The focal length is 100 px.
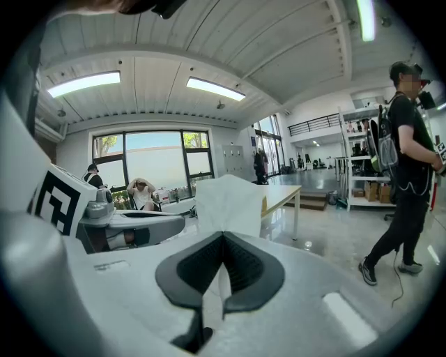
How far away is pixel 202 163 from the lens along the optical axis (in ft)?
10.89

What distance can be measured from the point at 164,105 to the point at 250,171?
363.0 centimetres

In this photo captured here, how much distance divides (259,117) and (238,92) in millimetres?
1610

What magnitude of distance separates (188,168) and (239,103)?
7.686 feet

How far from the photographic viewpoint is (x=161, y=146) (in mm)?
2611

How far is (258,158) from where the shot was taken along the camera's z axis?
3673mm

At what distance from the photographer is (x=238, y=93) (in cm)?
164.9

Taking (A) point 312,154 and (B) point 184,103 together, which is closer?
(B) point 184,103

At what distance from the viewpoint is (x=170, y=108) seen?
2.16 meters

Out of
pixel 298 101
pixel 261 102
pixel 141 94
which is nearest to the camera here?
pixel 141 94

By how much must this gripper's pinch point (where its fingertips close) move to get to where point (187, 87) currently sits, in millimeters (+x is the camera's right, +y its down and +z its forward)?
(-708, -1850, 1511)

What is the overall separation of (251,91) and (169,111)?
2098mm

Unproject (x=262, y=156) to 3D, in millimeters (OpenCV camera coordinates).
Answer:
(1410, -871, 3740)

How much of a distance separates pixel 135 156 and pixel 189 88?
2.07 metres

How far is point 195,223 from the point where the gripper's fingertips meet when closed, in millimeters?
2476

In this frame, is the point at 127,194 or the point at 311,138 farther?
the point at 311,138

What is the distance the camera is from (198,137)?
10.609 feet

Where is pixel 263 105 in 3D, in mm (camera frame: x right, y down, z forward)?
(1143, -2161, 2590)

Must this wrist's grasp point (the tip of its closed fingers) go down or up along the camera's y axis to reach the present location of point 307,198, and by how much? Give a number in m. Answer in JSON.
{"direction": "down", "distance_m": 0.427}

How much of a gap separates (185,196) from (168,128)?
2048mm

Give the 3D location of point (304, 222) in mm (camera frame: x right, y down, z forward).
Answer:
(1390, 740, 1491)

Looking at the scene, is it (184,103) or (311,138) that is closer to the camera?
(184,103)

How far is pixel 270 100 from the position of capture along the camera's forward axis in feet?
6.88

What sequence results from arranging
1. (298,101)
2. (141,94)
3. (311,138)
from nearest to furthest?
(141,94) < (298,101) < (311,138)

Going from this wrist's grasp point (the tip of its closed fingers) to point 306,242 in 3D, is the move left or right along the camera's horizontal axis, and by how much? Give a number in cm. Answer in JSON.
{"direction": "right", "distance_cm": 107.5}

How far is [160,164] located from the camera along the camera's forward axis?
102.34 inches

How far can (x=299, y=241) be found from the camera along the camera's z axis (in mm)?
1096
